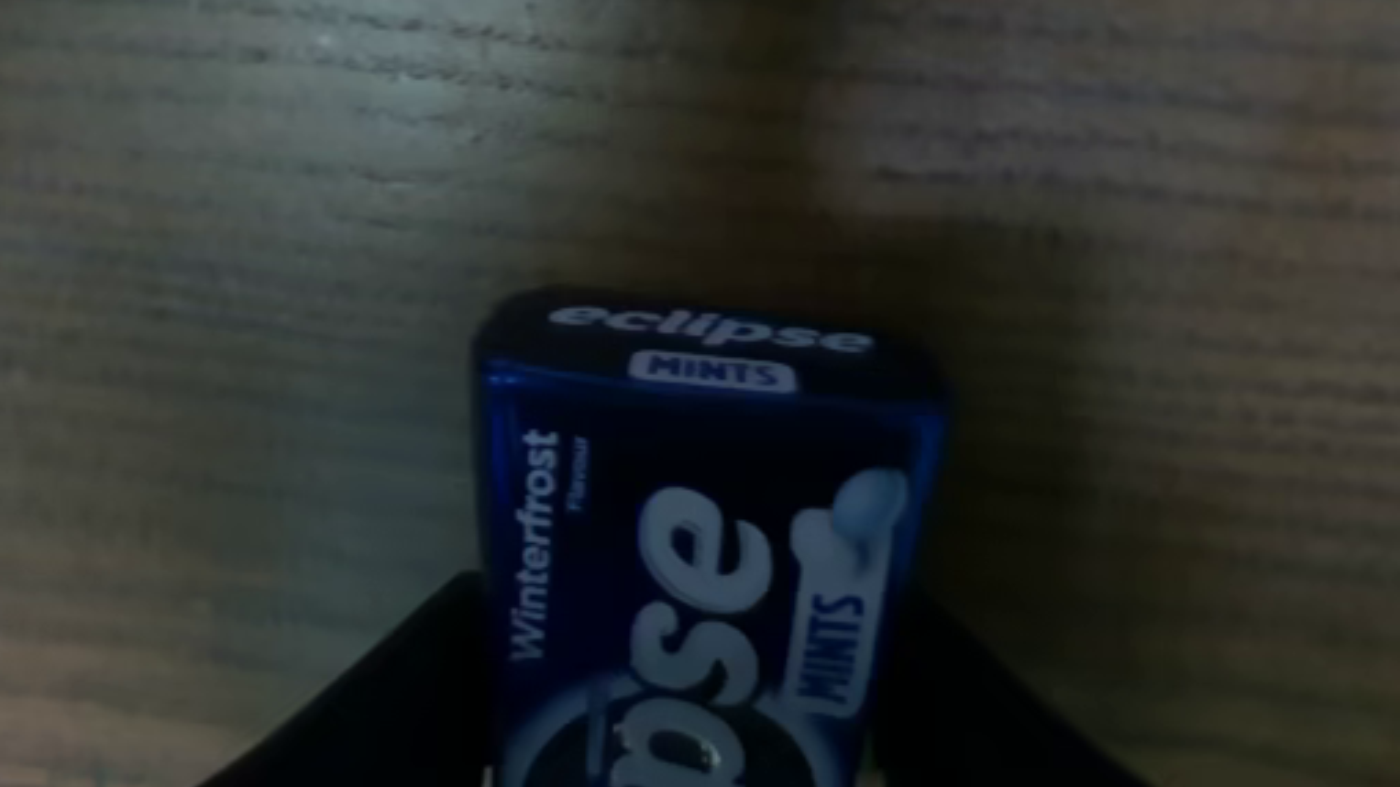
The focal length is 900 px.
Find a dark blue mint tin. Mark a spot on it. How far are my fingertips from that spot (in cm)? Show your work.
Where the fingertips would meet: pixel (699, 580), depth ≈ 9.9 cm
Dark blue mint tin: pixel (711, 449), depth ≈ 6.9 cm
Ahead = object depth - fingertip depth = 6.9 - 9.9 = -3.0 cm
Right of the fingertips ≈ 0.1 cm
Down from the fingertips ≈ -1.9 cm
Total distance = sqrt(ahead^2 + right^2 + down^2) = sqrt((-3.0)^2 + 0.1^2 + (-1.9)^2) = 3.6 cm
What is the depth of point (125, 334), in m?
0.091
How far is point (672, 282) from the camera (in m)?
0.089
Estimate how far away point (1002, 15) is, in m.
0.080
